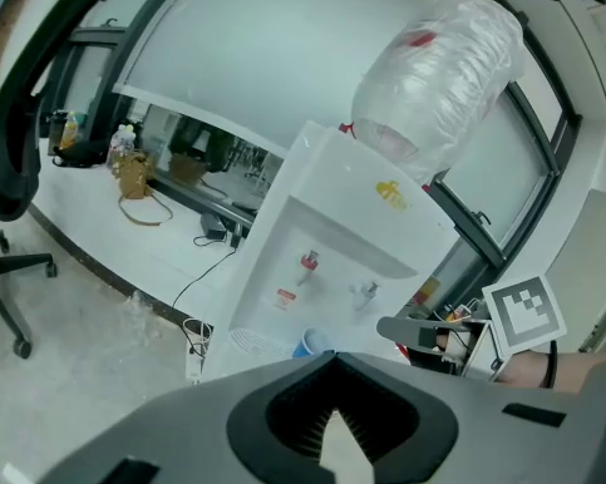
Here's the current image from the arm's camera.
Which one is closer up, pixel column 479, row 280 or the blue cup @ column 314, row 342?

blue cup @ column 314, row 342

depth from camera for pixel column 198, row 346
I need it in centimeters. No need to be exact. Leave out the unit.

67

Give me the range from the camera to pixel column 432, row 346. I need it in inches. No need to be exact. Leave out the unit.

6

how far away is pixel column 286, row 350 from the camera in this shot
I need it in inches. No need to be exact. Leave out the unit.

14

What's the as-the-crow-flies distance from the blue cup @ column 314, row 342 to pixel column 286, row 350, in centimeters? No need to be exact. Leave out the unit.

7

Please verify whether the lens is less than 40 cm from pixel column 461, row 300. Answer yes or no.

No

